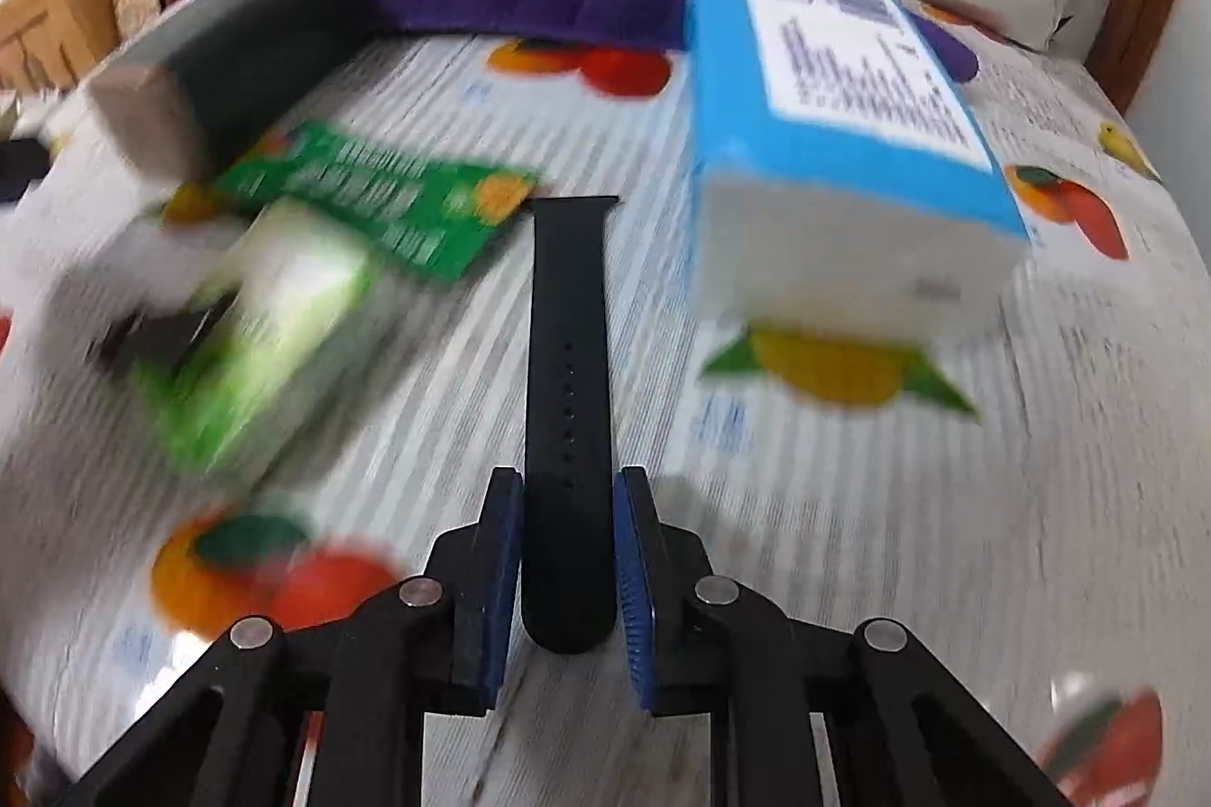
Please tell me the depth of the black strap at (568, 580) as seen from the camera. 11.4 cm.
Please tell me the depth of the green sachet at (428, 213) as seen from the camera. 16.8 cm.
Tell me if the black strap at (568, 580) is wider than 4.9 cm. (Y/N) N.
